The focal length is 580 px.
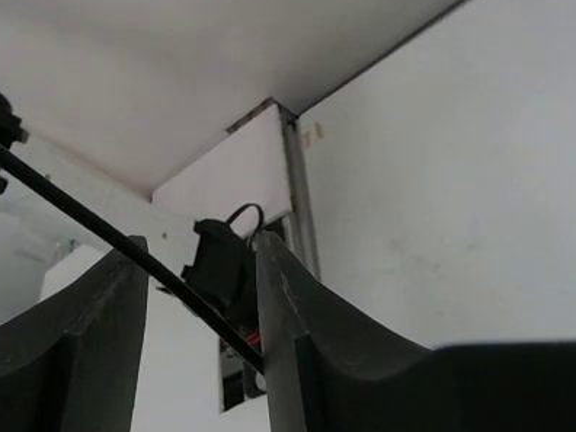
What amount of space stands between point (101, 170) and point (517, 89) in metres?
0.620

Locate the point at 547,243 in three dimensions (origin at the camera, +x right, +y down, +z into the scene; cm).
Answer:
(20.3, 2.1, 47.9)

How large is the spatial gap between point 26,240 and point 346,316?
1124mm

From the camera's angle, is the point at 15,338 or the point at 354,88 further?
the point at 354,88

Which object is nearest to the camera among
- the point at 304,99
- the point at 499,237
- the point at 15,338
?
the point at 15,338

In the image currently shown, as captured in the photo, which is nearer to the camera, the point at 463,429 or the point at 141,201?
the point at 463,429

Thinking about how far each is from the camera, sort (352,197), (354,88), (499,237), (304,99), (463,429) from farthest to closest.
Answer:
(304,99) → (354,88) → (352,197) → (499,237) → (463,429)

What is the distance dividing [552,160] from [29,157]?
432mm

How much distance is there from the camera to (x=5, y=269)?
116.7 centimetres

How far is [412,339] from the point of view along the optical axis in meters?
0.525

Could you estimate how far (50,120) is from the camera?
79.9 centimetres

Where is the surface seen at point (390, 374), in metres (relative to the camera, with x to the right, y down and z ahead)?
(0.007, 0.011, 0.044)

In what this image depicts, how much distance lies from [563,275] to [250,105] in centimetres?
49.8

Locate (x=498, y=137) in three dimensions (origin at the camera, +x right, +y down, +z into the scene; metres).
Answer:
(0.192, -0.074, 0.549)

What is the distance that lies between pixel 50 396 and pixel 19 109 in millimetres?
817

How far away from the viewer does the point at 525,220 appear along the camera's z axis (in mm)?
500

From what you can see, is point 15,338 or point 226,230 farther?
point 226,230

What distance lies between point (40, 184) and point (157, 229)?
13.0 centimetres

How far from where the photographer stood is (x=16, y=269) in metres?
1.168

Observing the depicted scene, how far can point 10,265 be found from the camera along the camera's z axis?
115.4 cm

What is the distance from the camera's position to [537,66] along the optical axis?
0.554 meters

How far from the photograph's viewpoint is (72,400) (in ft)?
0.234

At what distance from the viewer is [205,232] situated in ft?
1.853
